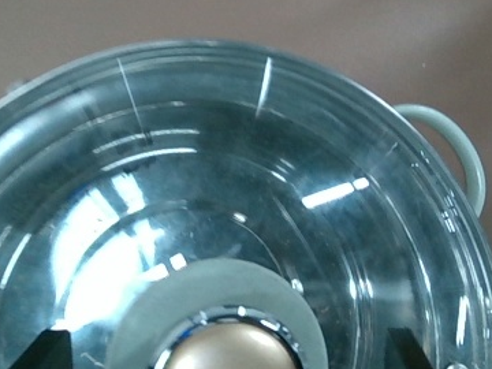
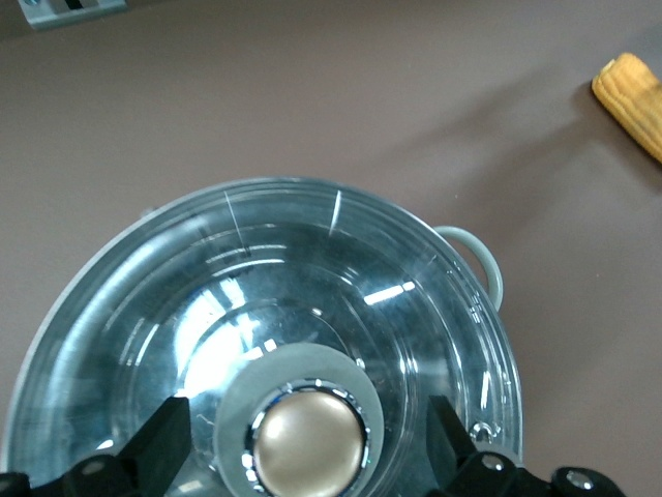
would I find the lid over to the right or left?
left
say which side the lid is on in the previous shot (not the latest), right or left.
left
